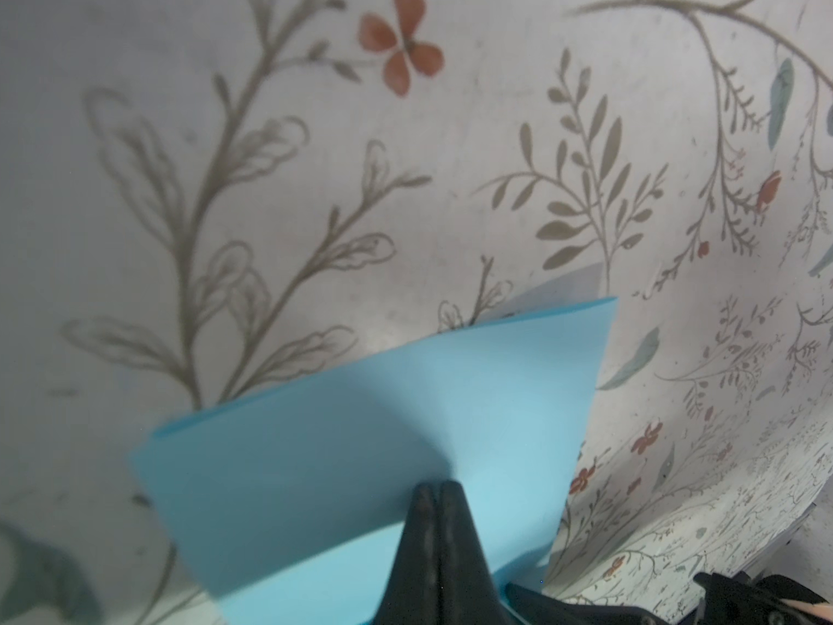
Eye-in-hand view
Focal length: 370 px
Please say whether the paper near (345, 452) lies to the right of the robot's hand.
No.
